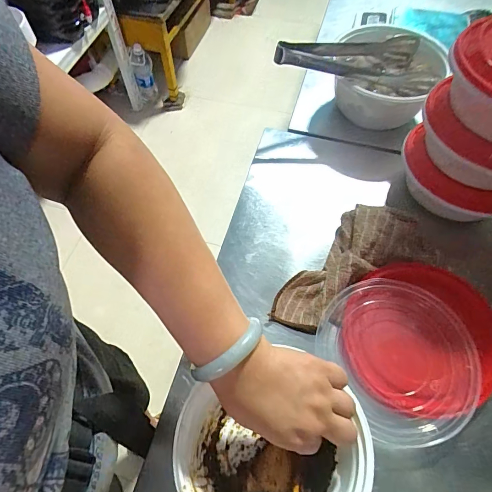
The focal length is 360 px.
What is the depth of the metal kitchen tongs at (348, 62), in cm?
50.7
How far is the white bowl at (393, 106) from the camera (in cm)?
54.7
